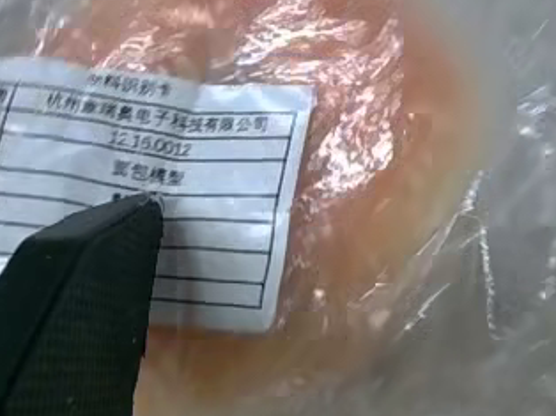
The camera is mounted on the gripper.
(1) Give me the depth of the surface at (x=376, y=303). I need it in mm. Just the number.
Solution: 109
(2) Give an estimate of the distance between the surface at (x=367, y=62) and the surface at (x=498, y=365). I need it in mm. Just the number.
Solution: 51
(3) In this picture, how far from the camera is the surface at (x=174, y=156) (mm)? Just the number.
Solution: 104
(4) Please tell me the depth of the surface at (x=367, y=62) as seen from the camera. I need it in mm. Just the number.
Solution: 111
